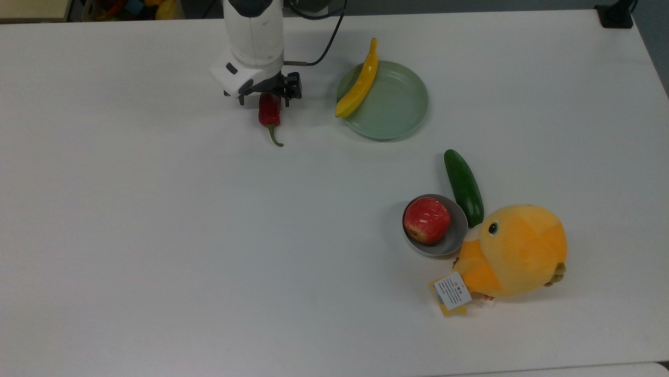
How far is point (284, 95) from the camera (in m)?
0.913
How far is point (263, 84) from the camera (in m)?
0.830
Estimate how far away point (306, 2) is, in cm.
73.1
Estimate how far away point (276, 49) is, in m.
0.744
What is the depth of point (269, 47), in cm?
71.7
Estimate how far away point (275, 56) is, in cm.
75.5
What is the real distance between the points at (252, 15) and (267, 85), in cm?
20.0
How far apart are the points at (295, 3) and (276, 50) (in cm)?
7.8
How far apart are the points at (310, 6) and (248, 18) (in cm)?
13.2
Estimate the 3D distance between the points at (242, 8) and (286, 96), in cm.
29.5
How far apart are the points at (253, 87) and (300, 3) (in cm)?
17.8
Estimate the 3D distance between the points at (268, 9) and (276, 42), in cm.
7.6
